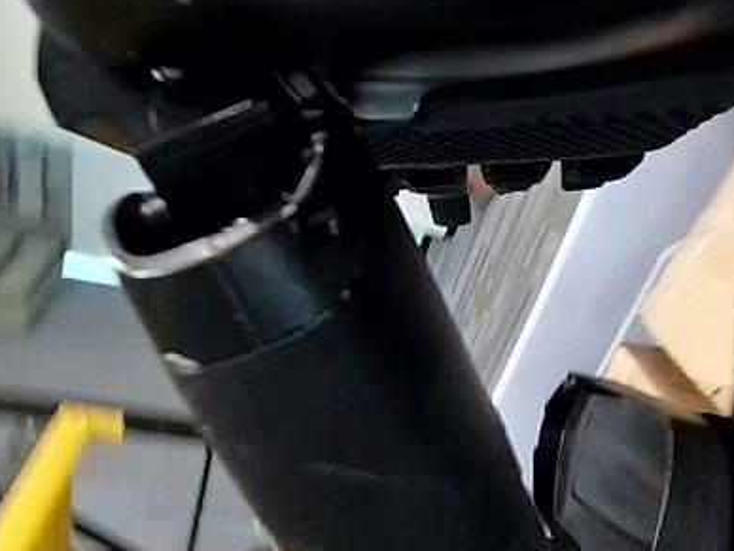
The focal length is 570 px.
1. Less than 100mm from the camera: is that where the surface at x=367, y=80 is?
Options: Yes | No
Yes
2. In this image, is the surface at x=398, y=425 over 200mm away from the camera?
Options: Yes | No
No
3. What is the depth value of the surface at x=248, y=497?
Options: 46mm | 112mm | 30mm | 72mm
72mm
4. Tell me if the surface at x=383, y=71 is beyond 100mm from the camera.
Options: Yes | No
No
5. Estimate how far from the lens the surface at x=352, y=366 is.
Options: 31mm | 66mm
66mm
